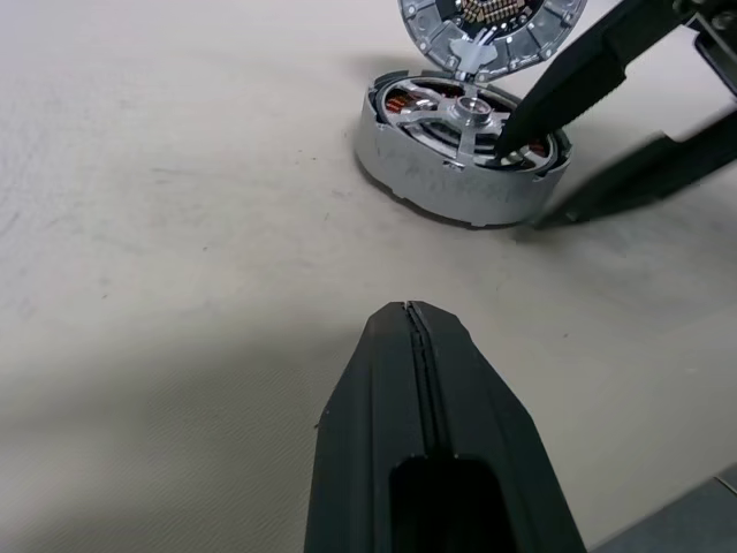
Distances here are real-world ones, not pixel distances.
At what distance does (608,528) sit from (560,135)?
0.456 feet

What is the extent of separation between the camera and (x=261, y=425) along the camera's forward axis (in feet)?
0.322

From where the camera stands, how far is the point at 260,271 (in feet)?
0.430

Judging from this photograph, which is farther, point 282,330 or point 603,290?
point 603,290

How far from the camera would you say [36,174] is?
0.466ft

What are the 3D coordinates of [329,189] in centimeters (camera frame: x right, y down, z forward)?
(-1.4, -3.2, 16.5)

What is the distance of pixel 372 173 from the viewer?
17.1 centimetres

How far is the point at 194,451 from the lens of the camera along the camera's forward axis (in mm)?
92

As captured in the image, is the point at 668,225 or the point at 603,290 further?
the point at 668,225

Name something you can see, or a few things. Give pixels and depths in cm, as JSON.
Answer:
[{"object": "motor housing", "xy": [461, 160], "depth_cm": 15.4}]

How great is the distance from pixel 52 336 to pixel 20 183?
0.209 feet

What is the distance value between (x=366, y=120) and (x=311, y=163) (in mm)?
26

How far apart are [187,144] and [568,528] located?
166 mm

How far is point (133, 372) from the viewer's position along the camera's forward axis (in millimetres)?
102

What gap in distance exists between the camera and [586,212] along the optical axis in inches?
5.63

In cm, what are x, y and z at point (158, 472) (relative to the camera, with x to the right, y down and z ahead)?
(-4.1, 3.8, 8.8)

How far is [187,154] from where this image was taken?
0.535ft

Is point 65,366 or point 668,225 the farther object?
point 668,225
